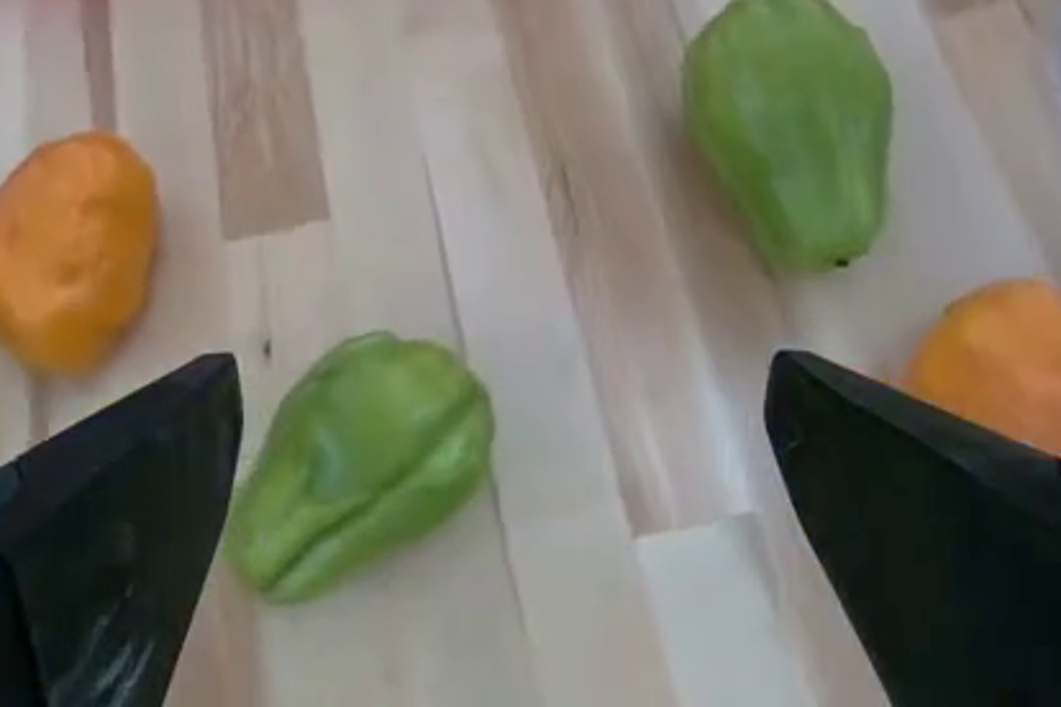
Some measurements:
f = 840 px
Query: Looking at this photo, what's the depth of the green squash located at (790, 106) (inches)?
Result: The depth is 11.4 inches.
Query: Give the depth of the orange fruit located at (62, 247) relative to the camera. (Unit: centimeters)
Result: The depth is 29.7 centimeters.
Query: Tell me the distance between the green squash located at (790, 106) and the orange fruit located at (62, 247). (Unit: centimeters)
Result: roughly 26.0 centimeters
